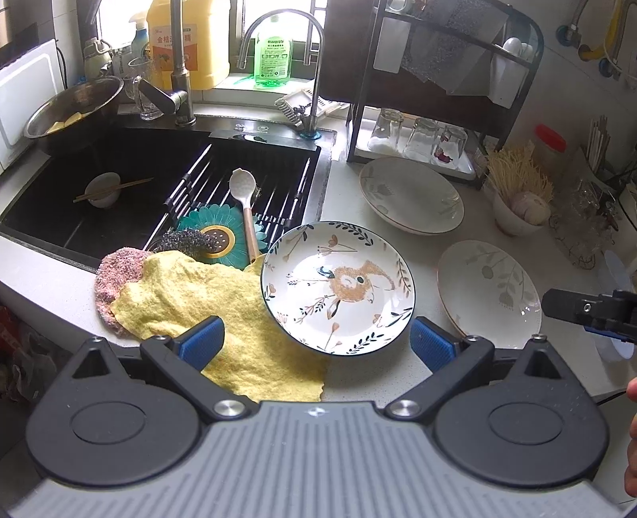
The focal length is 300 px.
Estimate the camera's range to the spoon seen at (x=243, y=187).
I'd estimate 21.8 inches.
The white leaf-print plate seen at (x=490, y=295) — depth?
15.5 inches, roughly.
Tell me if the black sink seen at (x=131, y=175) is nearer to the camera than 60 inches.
Yes
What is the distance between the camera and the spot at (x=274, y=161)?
Looks like 23.3 inches.
